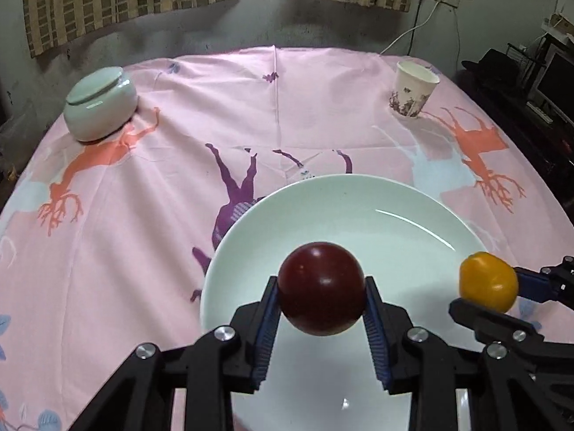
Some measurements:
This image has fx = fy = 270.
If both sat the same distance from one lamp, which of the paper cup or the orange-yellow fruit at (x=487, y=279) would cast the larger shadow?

The paper cup

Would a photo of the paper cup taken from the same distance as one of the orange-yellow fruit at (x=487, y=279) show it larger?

Yes

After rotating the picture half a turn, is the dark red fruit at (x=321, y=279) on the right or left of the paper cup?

Right

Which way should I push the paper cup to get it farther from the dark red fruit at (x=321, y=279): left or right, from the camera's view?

Right

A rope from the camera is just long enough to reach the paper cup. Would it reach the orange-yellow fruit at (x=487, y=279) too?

Yes

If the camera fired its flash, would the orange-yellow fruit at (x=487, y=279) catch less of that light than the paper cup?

No

